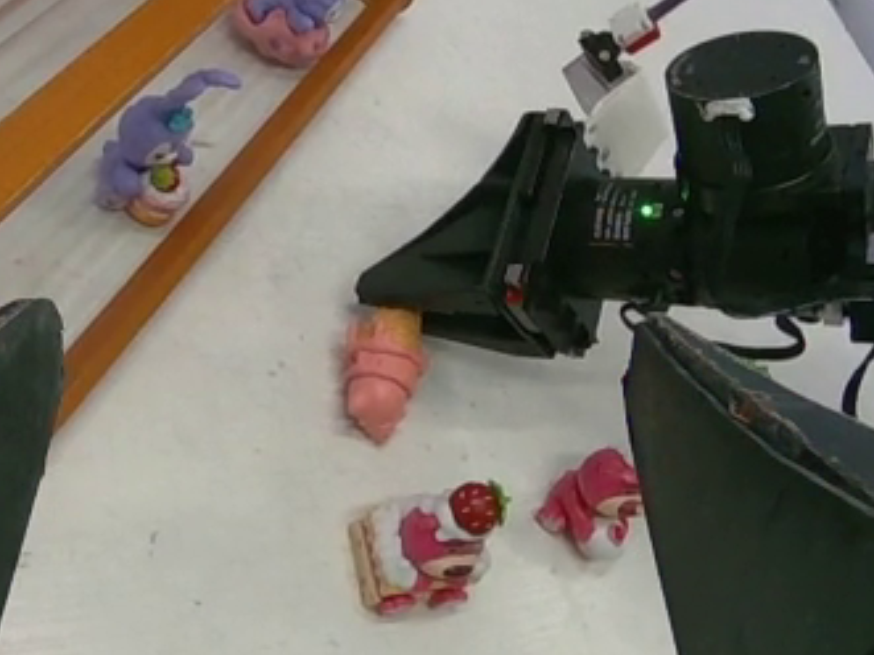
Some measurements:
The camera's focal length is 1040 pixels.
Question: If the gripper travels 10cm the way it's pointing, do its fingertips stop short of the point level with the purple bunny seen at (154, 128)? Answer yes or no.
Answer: yes

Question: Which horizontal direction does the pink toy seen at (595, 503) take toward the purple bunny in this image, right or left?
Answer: left

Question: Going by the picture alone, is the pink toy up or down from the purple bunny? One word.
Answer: down

